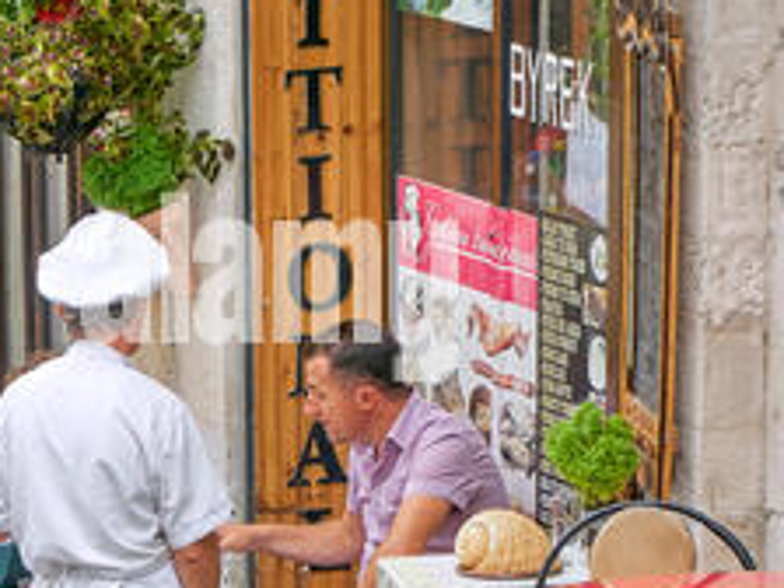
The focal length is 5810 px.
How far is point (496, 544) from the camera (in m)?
12.945
